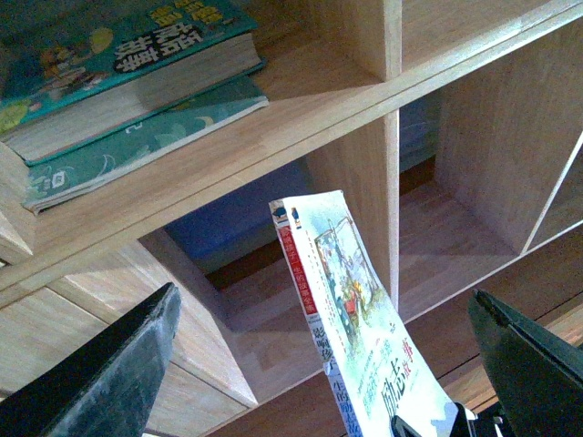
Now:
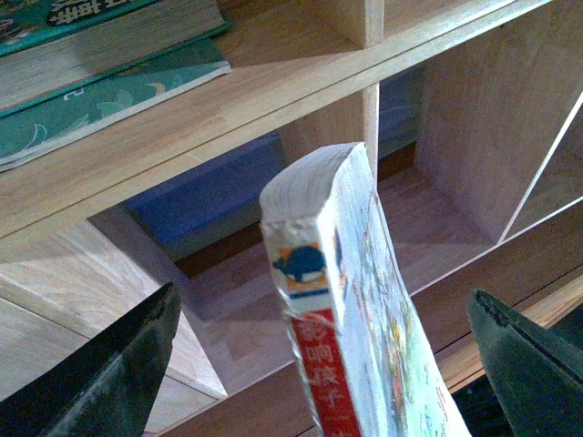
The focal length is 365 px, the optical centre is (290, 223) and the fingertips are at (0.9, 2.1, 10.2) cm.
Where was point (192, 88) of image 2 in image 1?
[236, 120]
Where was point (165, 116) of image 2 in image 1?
[214, 145]
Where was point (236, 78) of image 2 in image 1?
[273, 110]
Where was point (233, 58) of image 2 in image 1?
[270, 92]
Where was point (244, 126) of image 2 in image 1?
[281, 151]
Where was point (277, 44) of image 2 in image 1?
[308, 78]
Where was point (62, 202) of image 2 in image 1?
[130, 220]
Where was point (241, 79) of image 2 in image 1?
[278, 111]
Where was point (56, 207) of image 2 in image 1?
[125, 224]
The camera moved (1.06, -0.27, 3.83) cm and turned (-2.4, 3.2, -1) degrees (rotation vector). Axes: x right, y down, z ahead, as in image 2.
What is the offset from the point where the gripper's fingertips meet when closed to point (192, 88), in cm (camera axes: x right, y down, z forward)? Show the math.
Same point in image 1: (236, 120)
Lens distortion: small
Corrected for the turn = (236, 120) rotated by (2.4, -3.2, 1) degrees = (216, 101)
Disparity in x = 216 - 192 = 24 px
Pixels from centre = 216 - 290 = -74 px
Depth = (focal length × move right - pixels from centre × move ahead) / disparity = (365 × 1.06 - (-74) × 3.83) / 24 = (386.9 - (-283.42)) / 24 = 670.32 / 24 = 27.9 cm
Right of the camera = (x - centre x) × depth / focal length = (192 - 290) × 27.9 / 365 = -7.5 cm
Down from the camera = (y - centre y) × depth / focal length = (88 - 223) × 27.9 / 365 = -10.3 cm
From the fingertips = (right, down, depth) - fingertips = (-7.5, -10.3, 27.9) - (0.9, 2.1, 10.2) = (-8.4, -12.4, 17.7) cm
If I closed now, would that point be between the fingertips? no
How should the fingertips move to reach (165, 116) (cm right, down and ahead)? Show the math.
Same point in image 1: (214, 145)
Lens distortion: small
Corrected for the turn = (214, 145) rotated by (2.4, -3.2, 1) degrees = (193, 126)
Disparity in x = 193 - 165 = 28 px
Pixels from centre = 193 - 290 = -97 px
Depth = (focal length × move right - pixels from centre × move ahead) / disparity = (365 × 1.06 - (-97) × 3.83) / 28 = (386.9 - (-371.51)) / 28 = 758.41 / 28 = 27.1 cm
Right of the camera = (x - centre x) × depth / focal length = (165 - 290) × 27.1 / 365 = -9.3 cm
Down from the camera = (y - centre y) × depth / focal length = (116 - 223) × 27.1 / 365 = -7.9 cm
From the fingertips = (right, down, depth) - fingertips = (-9.3, -7.9, 27.1) - (0.9, 2.1, 10.2) = (-10.2, -10.0, 16.9) cm
If I closed now, would that point be between the fingertips? no
